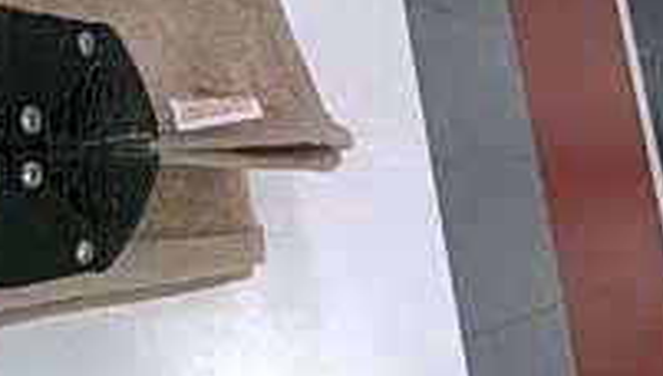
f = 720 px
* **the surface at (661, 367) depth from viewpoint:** 2.5 meters
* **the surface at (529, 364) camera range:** 1.9 meters
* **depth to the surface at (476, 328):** 1.8 meters
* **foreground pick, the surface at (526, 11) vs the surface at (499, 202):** the surface at (499, 202)
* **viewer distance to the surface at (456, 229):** 1.8 meters
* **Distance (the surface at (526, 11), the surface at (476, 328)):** 1.1 meters
